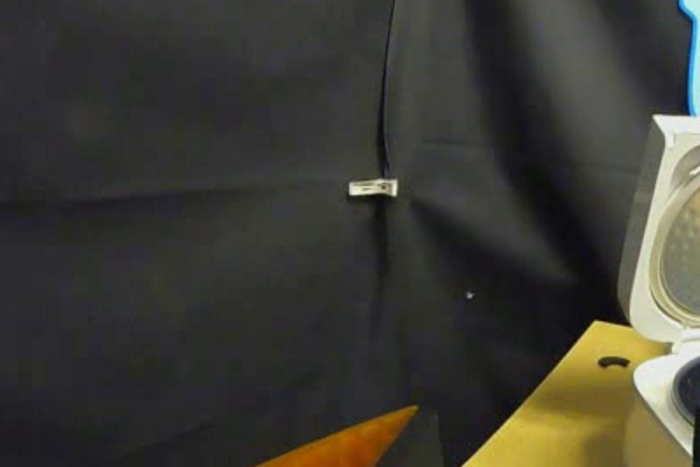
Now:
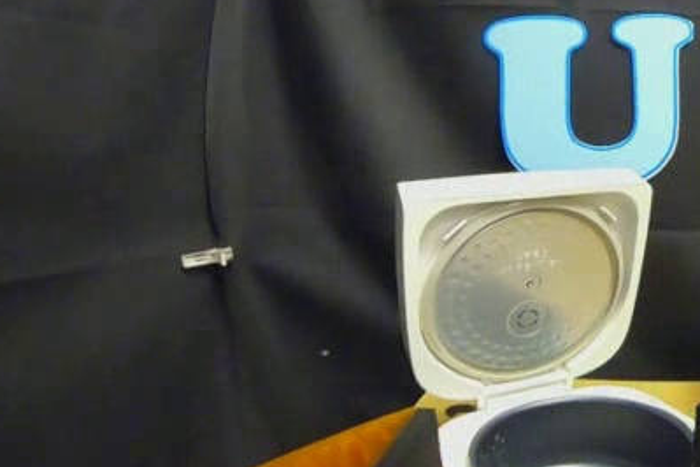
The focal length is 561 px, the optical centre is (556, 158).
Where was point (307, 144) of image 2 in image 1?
[490, 88]
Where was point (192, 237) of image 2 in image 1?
[359, 166]
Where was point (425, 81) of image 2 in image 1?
[616, 37]
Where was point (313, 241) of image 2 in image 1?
[481, 181]
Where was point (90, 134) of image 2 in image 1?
[274, 53]
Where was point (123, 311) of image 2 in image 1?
[279, 233]
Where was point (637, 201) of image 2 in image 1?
out of view
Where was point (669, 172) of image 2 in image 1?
out of view
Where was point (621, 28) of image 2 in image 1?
out of view
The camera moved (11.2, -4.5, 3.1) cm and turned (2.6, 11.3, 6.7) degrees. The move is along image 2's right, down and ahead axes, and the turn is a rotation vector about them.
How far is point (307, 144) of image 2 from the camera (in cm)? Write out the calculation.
Same point in image 1: (490, 88)
Lens distortion: too large to triangulate
Depth by eye ~ 90.5 cm
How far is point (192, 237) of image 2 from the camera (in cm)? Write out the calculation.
Same point in image 1: (359, 166)
Lens distortion: too large to triangulate
Depth by eye ~ 79.1 cm
